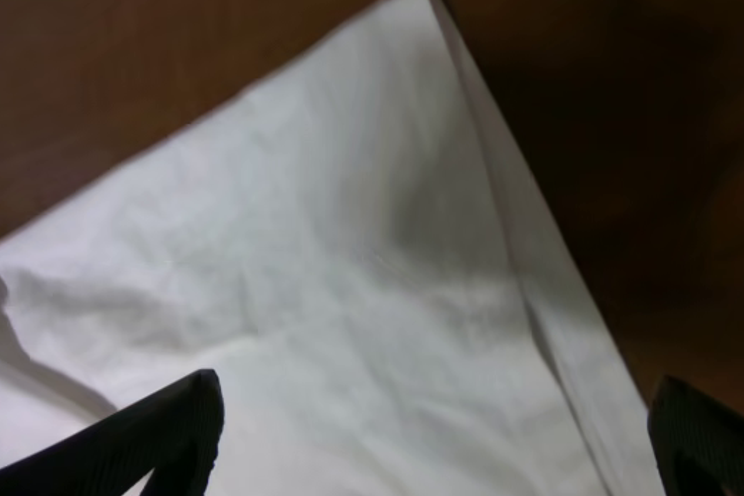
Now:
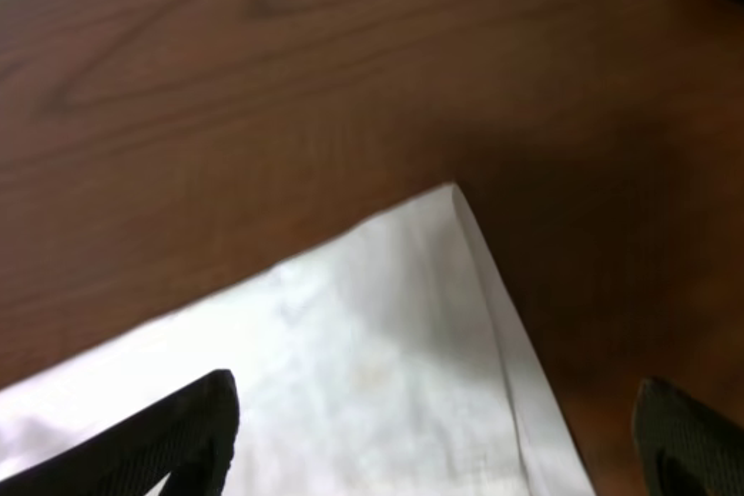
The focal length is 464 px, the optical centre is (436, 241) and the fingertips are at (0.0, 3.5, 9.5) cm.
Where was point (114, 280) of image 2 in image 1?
[76, 130]
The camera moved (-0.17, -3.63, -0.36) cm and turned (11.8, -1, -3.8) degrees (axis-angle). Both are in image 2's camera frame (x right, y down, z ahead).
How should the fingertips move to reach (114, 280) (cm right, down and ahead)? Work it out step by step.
Same point in image 1: (76, 130)
Lens distortion: small
With the camera's turn undone = (76, 130) rotated by (-11.8, 1, 3.8) degrees = (105, 206)
Disparity in y = 206 - 280 = -74 px
Pixels from centre = 206 - 241 = -35 px
Depth = (focal length * move down - pixels from centre * move ahead) / disparity = (464 * (-3.63) - (-35) * (-0.36)) / (-74) = (-1684.32 - 12.6) / (-74) = -1696.92 / (-74) = 22.9 cm
Right of the camera ≈ -16.1 cm
Down from the camera ≈ 1.9 cm
Offset = (right, down, depth) - fingertips = (-16.1, 1.9, 22.9) - (0.0, 3.5, 9.5) = (-16.1, -1.6, 13.4) cm
Would closing now pinch that exact spot? no
